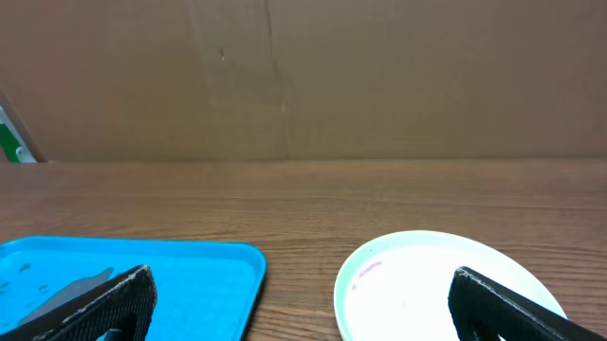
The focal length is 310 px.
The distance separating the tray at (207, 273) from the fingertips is 30.7 centimeters.
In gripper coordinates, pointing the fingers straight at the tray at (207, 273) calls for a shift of 11.3 centimeters to the left and 19.4 centimeters down.
